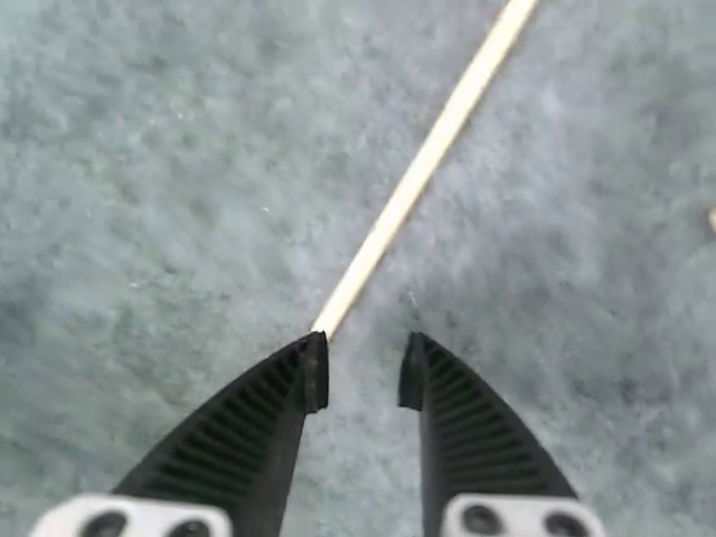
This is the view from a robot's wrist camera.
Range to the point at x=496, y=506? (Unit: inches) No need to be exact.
3 in
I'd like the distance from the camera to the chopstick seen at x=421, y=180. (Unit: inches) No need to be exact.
5 in
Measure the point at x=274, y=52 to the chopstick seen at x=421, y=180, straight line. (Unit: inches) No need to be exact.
2 in
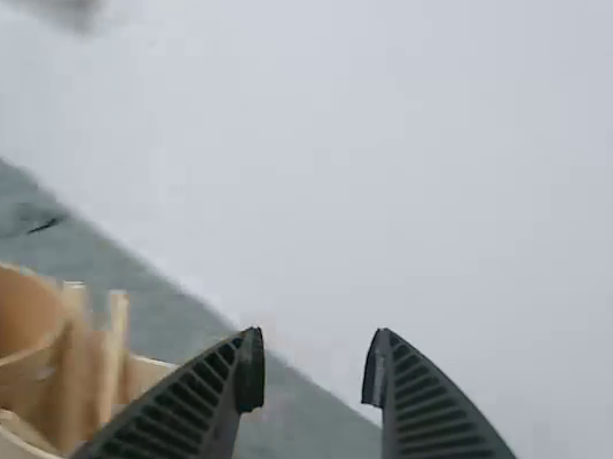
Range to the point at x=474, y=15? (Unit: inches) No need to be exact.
15 in
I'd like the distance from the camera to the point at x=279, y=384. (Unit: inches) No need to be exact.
20 in
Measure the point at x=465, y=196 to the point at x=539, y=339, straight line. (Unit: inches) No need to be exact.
5 in
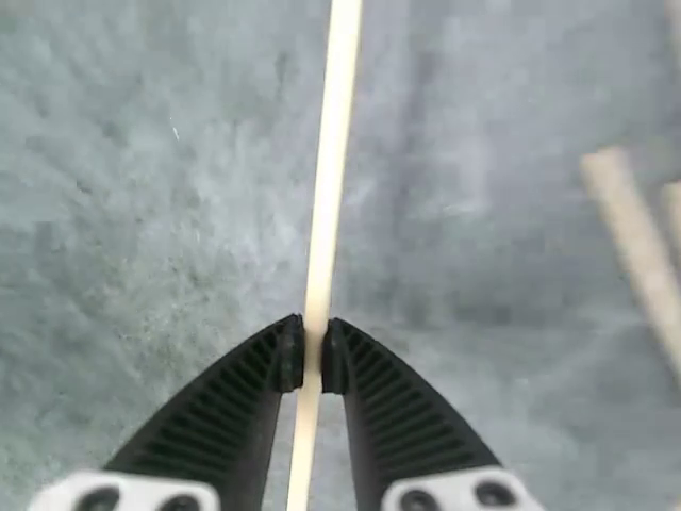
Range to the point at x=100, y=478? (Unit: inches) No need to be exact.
3 in
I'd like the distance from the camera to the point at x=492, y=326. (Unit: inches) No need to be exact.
7 in
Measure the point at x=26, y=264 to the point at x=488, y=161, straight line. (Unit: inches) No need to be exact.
6 in
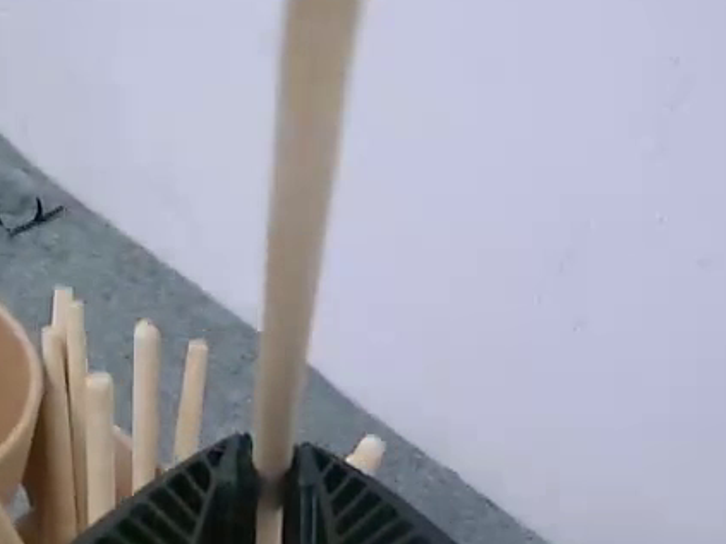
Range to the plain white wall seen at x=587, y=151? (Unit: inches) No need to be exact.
14 in
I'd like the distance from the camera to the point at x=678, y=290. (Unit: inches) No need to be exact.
14 in
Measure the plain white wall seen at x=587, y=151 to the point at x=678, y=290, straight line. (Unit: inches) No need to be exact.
3 in
